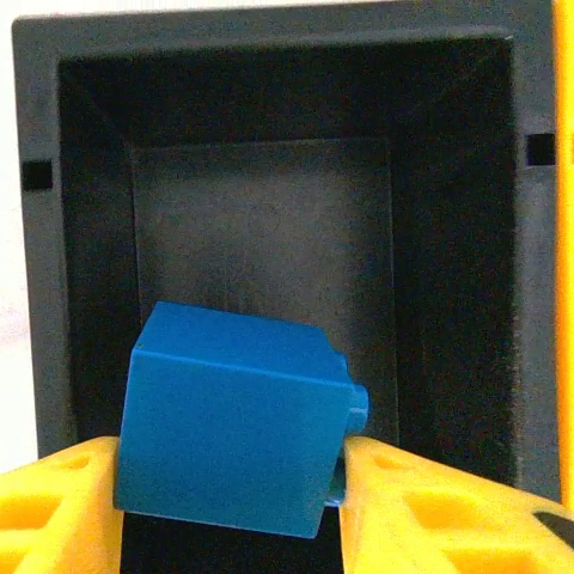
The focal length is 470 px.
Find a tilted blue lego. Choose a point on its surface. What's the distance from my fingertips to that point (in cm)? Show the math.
Where the fingertips would meet: pixel (231, 466), depth ≈ 9.3 cm
Tilted blue lego: pixel (234, 419), depth ≈ 8.1 cm
Forward = object depth - fingertip depth = 8.1 - 9.3 = -1.2 cm
Right of the fingertips ≈ 0.1 cm
Down from the fingertips ≈ -1.3 cm
Distance = √(forward² + right² + down²) = √((-1.2)² + 0.1² + (-1.3)²) = 1.8 cm
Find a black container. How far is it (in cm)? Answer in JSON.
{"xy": [43, 239], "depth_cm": 10.4}
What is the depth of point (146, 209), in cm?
17.9
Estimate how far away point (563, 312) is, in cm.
10.4
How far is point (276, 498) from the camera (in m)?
0.084
